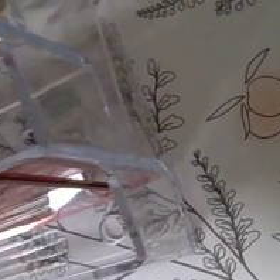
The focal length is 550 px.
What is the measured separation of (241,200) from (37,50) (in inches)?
2.50

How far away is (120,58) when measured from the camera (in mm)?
136

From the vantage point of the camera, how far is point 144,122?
0.135 meters

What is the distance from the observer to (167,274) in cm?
13.6

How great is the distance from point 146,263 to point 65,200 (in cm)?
2.6

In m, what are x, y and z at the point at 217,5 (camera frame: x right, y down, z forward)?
(0.017, -0.030, 0.128)

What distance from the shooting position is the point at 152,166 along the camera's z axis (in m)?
0.135

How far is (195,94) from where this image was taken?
131 millimetres

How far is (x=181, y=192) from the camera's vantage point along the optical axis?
13.3cm

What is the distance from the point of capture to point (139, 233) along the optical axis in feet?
0.451

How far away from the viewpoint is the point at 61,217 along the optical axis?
0.144 m

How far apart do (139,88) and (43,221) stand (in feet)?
0.145

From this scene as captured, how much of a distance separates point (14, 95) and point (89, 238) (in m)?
0.043

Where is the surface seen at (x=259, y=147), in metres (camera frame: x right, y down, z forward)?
(0.026, 0.002, 0.127)

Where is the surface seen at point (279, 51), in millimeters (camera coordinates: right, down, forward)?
(29, -19, 124)

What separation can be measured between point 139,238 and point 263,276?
3.0 centimetres

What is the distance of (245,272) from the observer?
12.9 cm

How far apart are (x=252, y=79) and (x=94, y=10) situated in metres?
0.042
